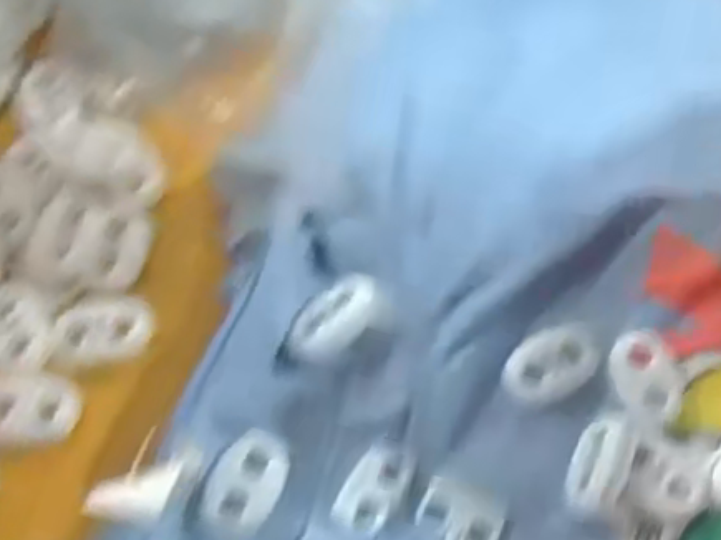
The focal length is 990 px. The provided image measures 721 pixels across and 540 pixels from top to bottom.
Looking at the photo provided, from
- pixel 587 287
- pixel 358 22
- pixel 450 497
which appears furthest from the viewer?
pixel 358 22

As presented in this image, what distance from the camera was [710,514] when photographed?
0.207 meters

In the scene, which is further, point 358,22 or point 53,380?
point 358,22

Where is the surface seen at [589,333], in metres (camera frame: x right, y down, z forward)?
(0.053, 0.015, 0.224)

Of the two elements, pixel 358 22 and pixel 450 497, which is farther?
pixel 358 22

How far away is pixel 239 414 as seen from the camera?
0.218m

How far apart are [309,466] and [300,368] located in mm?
22

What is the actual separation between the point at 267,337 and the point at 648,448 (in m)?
0.088

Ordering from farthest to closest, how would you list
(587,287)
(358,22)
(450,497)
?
(358,22) > (587,287) > (450,497)

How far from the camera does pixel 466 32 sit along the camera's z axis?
26.5 centimetres

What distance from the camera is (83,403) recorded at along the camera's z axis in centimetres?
22.4

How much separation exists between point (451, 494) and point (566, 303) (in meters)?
0.053

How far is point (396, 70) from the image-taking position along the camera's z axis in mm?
259

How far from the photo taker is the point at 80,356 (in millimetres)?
228

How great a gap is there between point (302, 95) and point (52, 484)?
0.109 metres

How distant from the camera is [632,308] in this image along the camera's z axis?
230 mm

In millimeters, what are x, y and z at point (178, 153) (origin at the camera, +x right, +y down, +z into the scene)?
(-45, -29, 249)

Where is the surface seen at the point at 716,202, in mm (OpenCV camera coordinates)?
(90, -17, 243)

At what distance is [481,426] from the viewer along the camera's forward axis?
219 mm

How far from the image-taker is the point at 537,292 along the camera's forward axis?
230 millimetres

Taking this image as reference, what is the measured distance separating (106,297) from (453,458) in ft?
0.289

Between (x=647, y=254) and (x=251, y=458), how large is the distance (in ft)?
0.345
